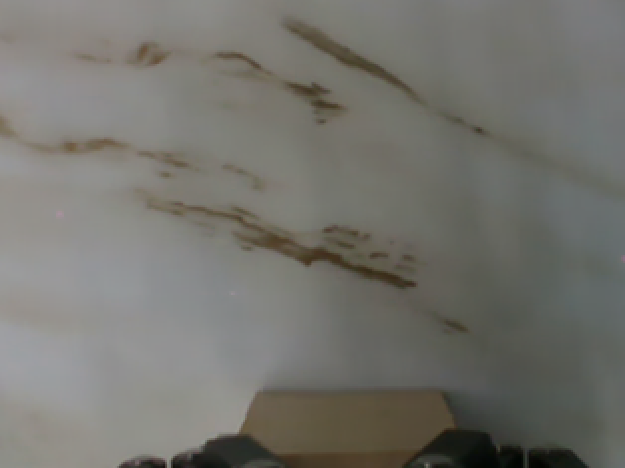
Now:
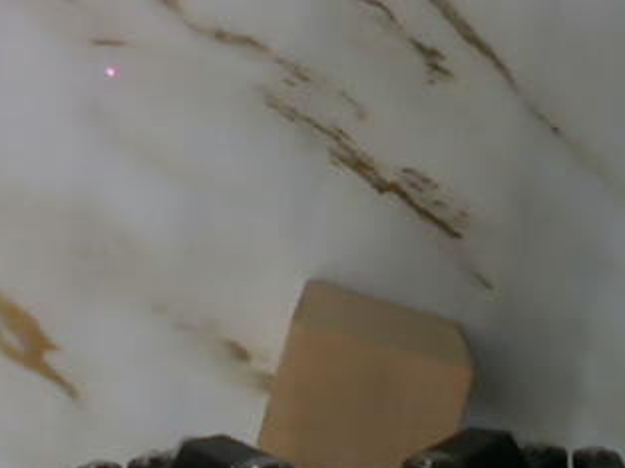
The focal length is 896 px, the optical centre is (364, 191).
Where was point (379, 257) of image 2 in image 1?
[330, 338]
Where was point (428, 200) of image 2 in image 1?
[364, 254]
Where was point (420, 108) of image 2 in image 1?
[321, 156]
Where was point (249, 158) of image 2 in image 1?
[147, 273]
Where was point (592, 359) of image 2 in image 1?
[607, 374]
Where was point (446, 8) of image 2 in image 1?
[313, 37]
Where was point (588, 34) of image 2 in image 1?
[478, 15]
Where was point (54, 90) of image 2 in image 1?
out of view
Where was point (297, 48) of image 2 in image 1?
[161, 134]
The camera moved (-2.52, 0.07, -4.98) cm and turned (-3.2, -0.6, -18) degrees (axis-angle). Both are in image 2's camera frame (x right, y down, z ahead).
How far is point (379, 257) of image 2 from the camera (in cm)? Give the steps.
In image 1: (330, 338)
Lens distortion: small
With the camera's turn undone = (330, 338) rotated by (3.2, 0.6, 18) degrees = (304, 272)
Disparity in x = 304 − 379 = -75 px
Pixels from centre = 304 − 364 = -60 px
Depth = (focal length × move right − pixels from centre × move ahead) / disparity = (896 × (-2.52) − (-60) × (-4.98)) / (-75) = (-2257.92 − 298.8) / (-75) = -2556.72 / (-75) = 34.1 cm
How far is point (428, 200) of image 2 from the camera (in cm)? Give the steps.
In image 1: (364, 254)
Lens distortion: small
With the camera's turn undone = (364, 254) rotated by (3.2, 0.6, 18) degrees = (362, 203)
Disparity in x = 362 − 428 = -66 px
Pixels from centre = 362 − 364 = -2 px
Depth = (focal length × move right − pixels from centre × move ahead) / disparity = (896 × (-2.52) − (-2) × (-4.98)) / (-66) = (-2257.92 − 9.96) / (-66) = -2267.88 / (-66) = 34.4 cm
